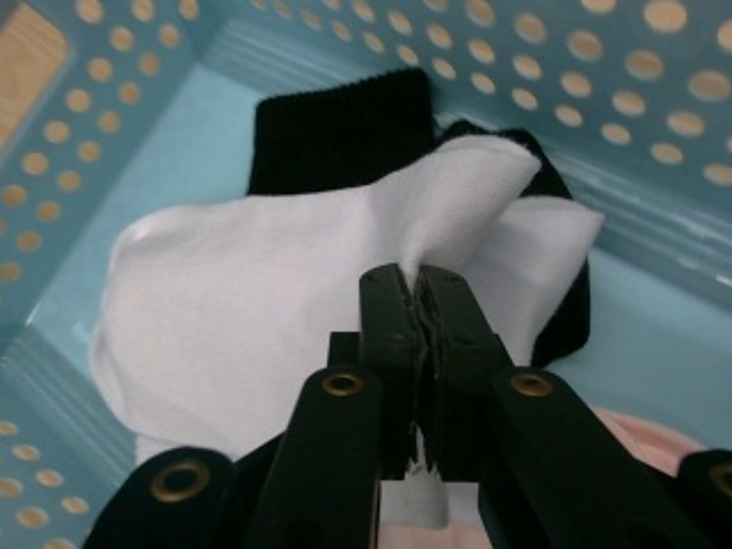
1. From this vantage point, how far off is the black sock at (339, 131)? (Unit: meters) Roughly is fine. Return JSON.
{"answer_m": 0.18}
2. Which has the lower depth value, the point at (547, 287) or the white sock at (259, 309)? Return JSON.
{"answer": "point at (547, 287)"}
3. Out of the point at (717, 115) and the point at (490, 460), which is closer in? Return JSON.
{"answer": "point at (490, 460)"}
